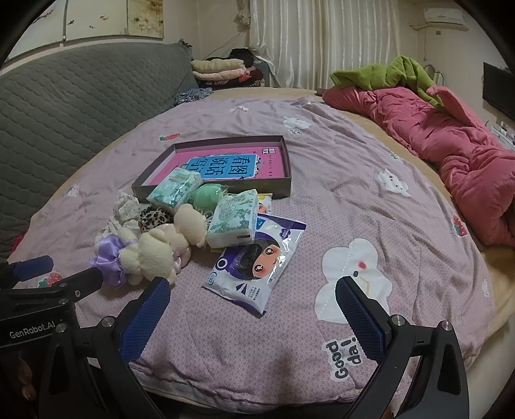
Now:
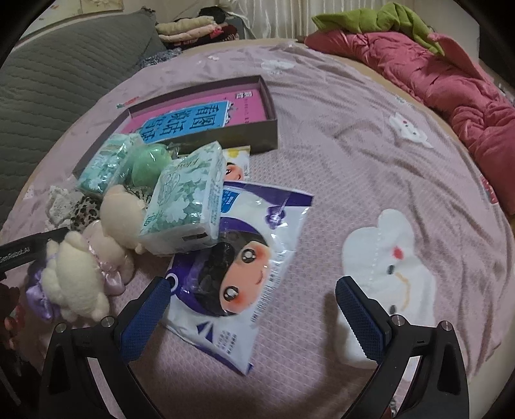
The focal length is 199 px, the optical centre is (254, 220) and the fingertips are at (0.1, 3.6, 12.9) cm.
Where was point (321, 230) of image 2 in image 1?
[311, 246]
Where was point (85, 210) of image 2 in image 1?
[157, 215]
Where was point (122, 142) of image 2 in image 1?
[187, 176]
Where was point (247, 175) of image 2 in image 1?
[269, 211]
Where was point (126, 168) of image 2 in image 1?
[190, 194]
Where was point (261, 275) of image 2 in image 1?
[275, 260]
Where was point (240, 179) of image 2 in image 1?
[266, 213]
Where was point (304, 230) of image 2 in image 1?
[301, 245]
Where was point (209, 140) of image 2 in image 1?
[248, 186]
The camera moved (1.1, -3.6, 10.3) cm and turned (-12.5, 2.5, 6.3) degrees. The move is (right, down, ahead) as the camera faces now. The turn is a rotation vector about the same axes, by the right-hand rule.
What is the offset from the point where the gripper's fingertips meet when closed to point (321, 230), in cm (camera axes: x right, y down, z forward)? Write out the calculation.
In image 1: (311, 246)
Lens distortion: small
Without the rotation = (311, 246) rotated by (12.5, -2.5, -6.3) degrees = (302, 197)
Shift in y = 197 − 230 = -33 px
Pixels from centre = 197 − 220 = -23 px
Depth = (focal length × move down − pixels from centre × move ahead) / shift = (199 × (-3.6) − (-23) × 10.3) / (-33) = (-716.4 − (-236.9)) / (-33) = -479.5 / (-33) = 14.5 cm
Right of the camera ≈ 5.1 cm
Down from the camera ≈ 0.7 cm
Offset = (right, down, depth) − fingertips = (5.1, 0.7, 14.5) − (0.1, 3.6, 12.9) = (5.0, -2.9, 1.6) cm
Between the fingers? no
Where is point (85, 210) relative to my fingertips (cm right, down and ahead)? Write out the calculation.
In image 1: (157, 215)
Lens distortion: too large to triangulate
Depth by eye ≈ 13.7 cm
Right of the camera ≈ -16.0 cm
Down from the camera ≈ -1.0 cm
Offset = (right, down, depth) − fingertips = (-16.0, -1.0, 13.7) − (0.1, 3.6, 12.9) = (-16.1, -4.6, 0.8) cm
Between the fingers? no
